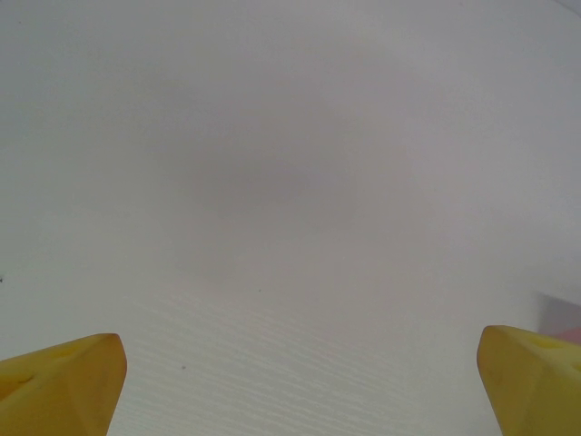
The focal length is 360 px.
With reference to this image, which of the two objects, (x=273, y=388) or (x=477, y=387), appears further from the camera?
(x=477, y=387)

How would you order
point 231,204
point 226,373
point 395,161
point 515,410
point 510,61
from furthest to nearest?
point 510,61, point 395,161, point 231,204, point 226,373, point 515,410

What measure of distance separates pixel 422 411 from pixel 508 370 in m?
0.21

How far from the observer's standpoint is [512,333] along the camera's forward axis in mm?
82

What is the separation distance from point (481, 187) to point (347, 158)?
13.2 cm

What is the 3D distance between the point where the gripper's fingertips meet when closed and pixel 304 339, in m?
0.16

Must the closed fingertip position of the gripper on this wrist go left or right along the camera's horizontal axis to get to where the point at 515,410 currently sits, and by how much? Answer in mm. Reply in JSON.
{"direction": "right", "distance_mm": 49}

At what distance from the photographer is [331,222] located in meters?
0.27

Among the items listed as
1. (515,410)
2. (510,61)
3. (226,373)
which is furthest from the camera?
(510,61)

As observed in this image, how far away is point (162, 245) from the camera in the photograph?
0.774ft

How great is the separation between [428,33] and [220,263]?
30.8 cm

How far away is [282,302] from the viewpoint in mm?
247

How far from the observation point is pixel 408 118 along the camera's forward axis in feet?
1.05

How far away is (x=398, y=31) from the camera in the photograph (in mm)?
344

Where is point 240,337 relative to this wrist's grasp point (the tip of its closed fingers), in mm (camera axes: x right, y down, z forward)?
(-33, 44, 141)

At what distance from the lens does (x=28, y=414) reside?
63 mm

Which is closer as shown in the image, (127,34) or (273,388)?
(273,388)

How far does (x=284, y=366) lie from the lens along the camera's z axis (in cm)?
23.7

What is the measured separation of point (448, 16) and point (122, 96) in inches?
13.14

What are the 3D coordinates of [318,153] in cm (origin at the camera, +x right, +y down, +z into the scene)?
(2.4, -5.1, 28.5)

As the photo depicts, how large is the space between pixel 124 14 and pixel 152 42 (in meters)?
0.03

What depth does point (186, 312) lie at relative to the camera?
0.753 ft

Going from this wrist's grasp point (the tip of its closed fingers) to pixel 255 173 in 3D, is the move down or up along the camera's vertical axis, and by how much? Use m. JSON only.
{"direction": "up", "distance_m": 0.067}

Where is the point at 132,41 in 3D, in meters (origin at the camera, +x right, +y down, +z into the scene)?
(-0.118, -0.134, 0.268)

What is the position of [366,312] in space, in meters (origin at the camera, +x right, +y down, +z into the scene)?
(0.058, 0.070, 0.261)

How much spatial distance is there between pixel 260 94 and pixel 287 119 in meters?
0.03
